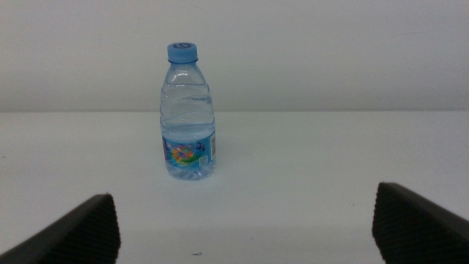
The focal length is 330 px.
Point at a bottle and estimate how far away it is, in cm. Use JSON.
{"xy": [186, 107], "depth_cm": 36.2}
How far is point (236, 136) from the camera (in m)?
0.528
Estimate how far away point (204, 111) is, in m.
0.373
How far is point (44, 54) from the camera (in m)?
0.592
